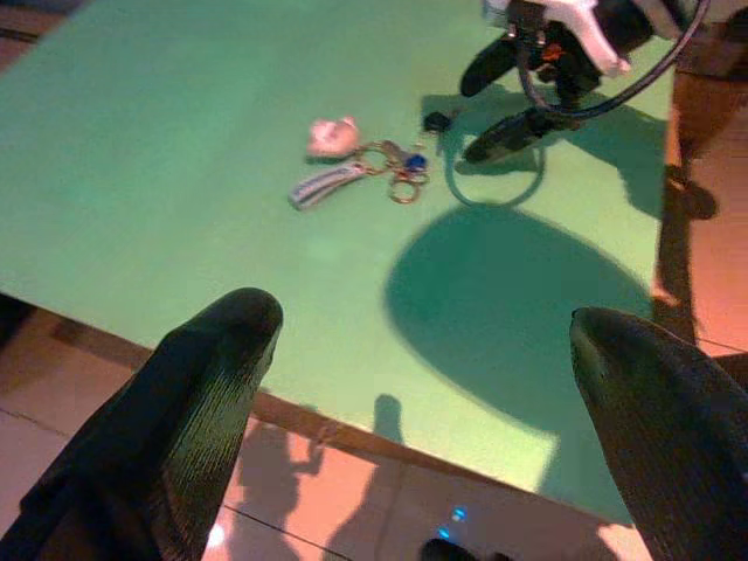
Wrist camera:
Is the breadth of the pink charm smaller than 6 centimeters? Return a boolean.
True

